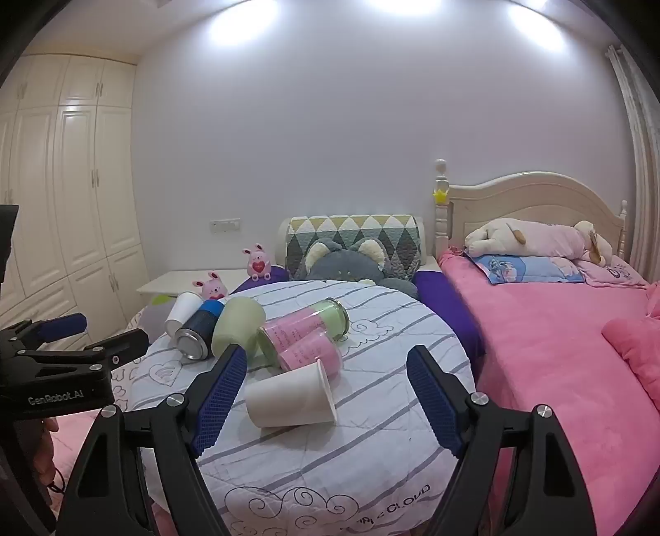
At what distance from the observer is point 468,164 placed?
1084mm

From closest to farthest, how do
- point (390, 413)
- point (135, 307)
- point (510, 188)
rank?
point (390, 413) < point (510, 188) < point (135, 307)

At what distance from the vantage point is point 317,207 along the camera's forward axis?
135.0cm

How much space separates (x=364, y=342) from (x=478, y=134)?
1.31 m

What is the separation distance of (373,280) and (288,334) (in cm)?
75.3

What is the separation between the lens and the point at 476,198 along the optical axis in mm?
1112

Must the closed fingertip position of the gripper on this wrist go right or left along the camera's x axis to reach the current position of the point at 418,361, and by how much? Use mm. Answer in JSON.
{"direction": "right", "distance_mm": 39}

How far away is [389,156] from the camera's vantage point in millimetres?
1164

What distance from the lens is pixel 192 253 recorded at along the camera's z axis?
1638 millimetres

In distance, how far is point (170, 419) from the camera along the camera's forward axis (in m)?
0.06

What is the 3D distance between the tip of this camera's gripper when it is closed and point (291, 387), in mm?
128

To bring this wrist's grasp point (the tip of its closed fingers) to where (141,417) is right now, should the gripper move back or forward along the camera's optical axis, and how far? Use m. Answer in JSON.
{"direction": "back", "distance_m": 0.068}

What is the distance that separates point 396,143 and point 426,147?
0.16 meters

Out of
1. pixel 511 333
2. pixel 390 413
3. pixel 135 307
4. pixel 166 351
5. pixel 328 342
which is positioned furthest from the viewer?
pixel 135 307

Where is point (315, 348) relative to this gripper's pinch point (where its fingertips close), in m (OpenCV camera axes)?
(-0.013, 0.044, 0.177)

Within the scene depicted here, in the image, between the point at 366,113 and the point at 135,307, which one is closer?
the point at 366,113

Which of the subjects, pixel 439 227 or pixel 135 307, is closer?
pixel 439 227

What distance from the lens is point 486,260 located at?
97.6 centimetres

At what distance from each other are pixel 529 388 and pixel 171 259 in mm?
2136

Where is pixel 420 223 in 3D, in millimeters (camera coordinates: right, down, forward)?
(481, -301, 1194)

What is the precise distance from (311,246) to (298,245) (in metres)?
0.08

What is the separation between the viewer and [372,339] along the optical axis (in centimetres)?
40.3

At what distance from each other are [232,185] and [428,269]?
1.20 meters

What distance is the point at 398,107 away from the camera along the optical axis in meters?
1.04

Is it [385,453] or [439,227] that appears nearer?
[385,453]

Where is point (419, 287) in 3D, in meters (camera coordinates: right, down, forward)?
(0.369, 0.018, 0.955)

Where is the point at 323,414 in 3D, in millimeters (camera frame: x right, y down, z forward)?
(-2, 127, 224)
